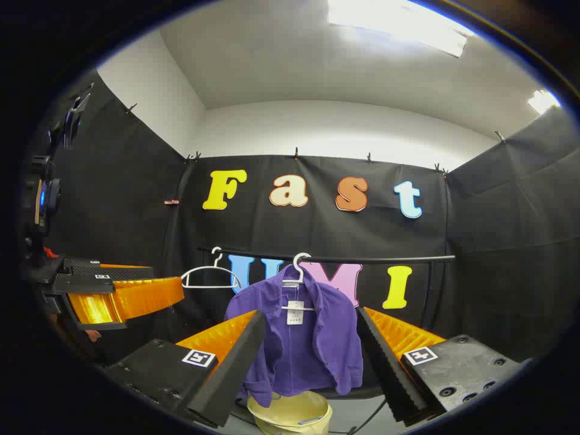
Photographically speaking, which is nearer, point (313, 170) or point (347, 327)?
point (347, 327)

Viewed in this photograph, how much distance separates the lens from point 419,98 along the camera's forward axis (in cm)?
150.5

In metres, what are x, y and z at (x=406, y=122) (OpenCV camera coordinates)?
(1.311, -1.267, 1.686)

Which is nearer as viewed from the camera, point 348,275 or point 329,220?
point 348,275

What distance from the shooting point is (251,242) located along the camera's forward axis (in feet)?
3.434

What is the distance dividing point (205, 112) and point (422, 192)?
8.615ft

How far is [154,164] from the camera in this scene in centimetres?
100.2

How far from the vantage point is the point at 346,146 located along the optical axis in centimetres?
160.3

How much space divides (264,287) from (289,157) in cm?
100.2

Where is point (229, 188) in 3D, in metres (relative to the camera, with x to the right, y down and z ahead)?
(-0.383, -0.206, 1.177)

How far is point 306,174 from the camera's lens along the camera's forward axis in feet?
3.878

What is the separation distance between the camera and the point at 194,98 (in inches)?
69.23

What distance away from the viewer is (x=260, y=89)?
70.28 inches

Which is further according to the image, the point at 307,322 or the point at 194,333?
the point at 194,333

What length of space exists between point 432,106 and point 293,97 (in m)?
1.772

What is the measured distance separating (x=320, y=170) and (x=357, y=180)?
0.247 m

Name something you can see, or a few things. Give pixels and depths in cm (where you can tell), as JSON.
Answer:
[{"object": "empty hanger", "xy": [211, 274]}, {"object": "hamper", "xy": [290, 412]}, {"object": "purple shirt", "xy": [304, 342], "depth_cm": 47.2}]

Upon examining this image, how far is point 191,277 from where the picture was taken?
1.010 meters
